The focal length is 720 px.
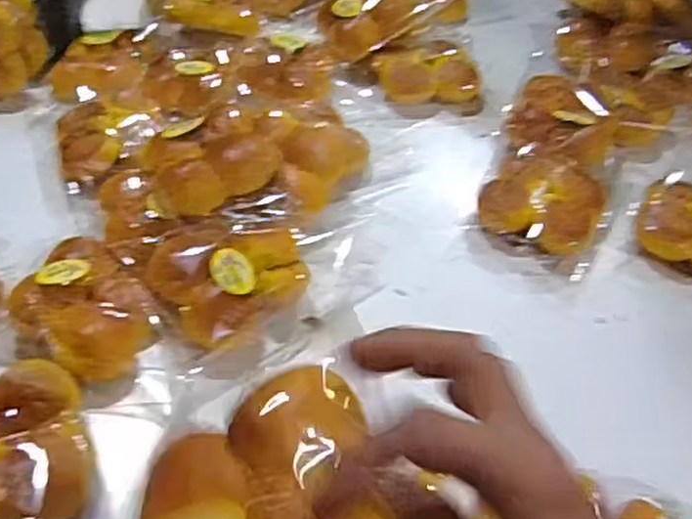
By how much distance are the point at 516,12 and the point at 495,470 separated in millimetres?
895

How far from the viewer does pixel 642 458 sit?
2.055 ft

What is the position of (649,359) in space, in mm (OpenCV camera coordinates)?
(259, 81, 644)

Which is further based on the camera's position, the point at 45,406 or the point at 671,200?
the point at 671,200

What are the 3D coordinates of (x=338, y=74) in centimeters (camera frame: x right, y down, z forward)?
(-0.9, -21.9, 82.5)

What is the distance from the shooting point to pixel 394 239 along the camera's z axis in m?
0.676

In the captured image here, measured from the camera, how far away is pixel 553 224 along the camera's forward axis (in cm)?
67.8

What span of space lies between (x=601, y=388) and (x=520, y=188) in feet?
0.644

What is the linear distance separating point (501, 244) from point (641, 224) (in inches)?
5.81

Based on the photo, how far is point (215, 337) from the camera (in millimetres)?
573

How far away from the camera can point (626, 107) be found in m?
0.785

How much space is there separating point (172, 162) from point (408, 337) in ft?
1.342

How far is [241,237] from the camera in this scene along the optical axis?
0.607 meters

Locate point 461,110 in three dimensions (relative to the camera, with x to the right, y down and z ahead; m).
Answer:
(0.134, -0.175, 0.822)

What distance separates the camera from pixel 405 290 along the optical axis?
2.159 ft

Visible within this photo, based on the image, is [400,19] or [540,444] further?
[400,19]

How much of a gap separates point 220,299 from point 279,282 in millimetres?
49

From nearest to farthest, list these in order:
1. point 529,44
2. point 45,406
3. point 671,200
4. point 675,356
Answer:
1. point 45,406
2. point 675,356
3. point 671,200
4. point 529,44

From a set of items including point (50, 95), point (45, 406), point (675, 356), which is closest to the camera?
point (45, 406)

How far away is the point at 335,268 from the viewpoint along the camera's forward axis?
0.653 meters

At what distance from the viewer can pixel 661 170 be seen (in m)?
0.772

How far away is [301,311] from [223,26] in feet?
1.402
